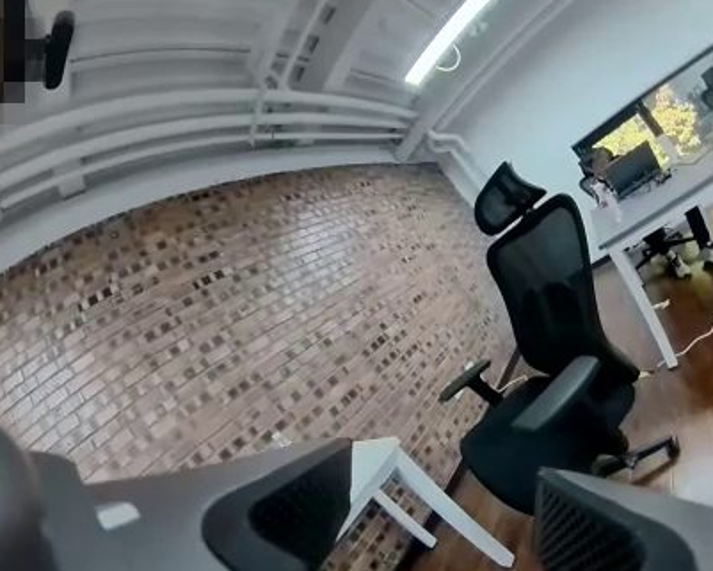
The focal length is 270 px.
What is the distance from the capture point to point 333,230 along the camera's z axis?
1.901 meters

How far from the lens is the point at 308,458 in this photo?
75 millimetres

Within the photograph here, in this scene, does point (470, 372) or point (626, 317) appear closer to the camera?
point (470, 372)

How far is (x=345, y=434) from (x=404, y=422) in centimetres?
35.3

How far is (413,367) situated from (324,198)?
1.364 metres

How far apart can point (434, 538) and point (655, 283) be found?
2.317 meters

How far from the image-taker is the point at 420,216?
249.7 centimetres

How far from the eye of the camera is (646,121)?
1538 millimetres

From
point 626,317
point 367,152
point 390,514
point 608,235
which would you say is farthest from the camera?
point 367,152

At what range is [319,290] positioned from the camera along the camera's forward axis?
63.31 inches

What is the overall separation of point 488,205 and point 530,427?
78.5 centimetres

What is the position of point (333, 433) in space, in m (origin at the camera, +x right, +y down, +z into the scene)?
(-0.140, 0.699, 1.212)

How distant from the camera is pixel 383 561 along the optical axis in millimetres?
911

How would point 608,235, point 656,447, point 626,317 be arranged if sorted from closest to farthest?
1. point 656,447
2. point 608,235
3. point 626,317

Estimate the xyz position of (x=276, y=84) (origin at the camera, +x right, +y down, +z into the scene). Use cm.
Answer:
(-60.3, -133.4, 166.4)

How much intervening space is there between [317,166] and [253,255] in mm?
1019

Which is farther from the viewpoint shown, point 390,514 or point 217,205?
point 217,205

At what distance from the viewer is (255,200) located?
174.3cm

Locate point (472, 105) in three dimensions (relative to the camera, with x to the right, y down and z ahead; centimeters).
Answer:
(121.7, -216.9, 269.4)

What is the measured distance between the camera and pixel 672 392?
0.571m

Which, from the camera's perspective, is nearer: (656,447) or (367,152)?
(656,447)

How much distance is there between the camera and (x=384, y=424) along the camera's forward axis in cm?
132.8

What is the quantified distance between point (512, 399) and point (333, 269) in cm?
126.7
